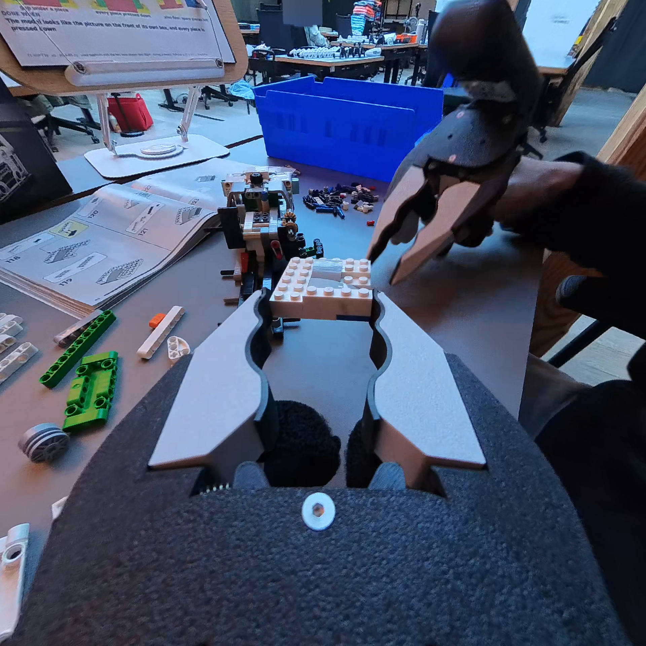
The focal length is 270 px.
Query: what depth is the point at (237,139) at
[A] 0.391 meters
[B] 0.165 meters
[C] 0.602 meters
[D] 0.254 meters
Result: C
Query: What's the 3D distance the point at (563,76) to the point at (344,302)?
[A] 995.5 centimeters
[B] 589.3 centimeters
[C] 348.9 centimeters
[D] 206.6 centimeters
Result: C
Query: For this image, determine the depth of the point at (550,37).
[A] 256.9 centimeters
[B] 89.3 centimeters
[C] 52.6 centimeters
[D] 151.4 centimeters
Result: A
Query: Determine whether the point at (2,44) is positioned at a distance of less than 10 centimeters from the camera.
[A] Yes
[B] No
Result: B
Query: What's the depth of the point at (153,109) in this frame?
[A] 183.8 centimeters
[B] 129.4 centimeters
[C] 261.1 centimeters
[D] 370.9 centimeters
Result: D
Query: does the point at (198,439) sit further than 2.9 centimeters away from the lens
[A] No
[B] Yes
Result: B
